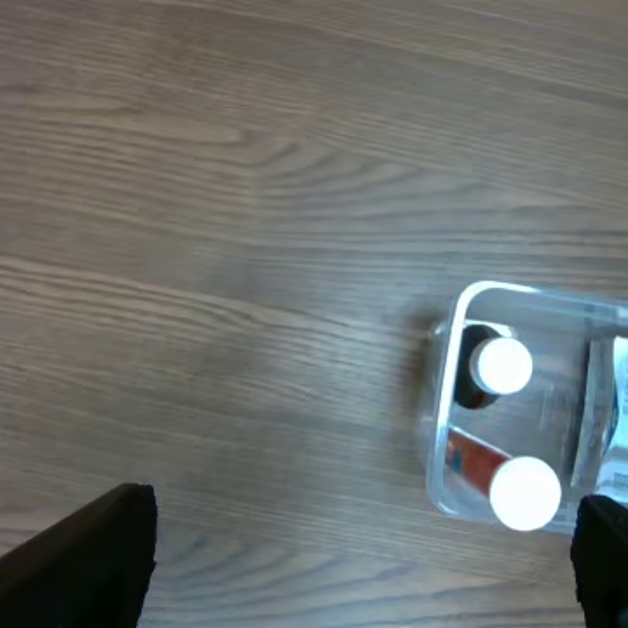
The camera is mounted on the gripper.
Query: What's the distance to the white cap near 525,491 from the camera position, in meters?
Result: 0.267 m
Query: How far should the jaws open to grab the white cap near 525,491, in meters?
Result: 0.034 m
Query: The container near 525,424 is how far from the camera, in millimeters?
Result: 412 mm
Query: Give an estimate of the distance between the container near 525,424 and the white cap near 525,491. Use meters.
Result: 0.151 m
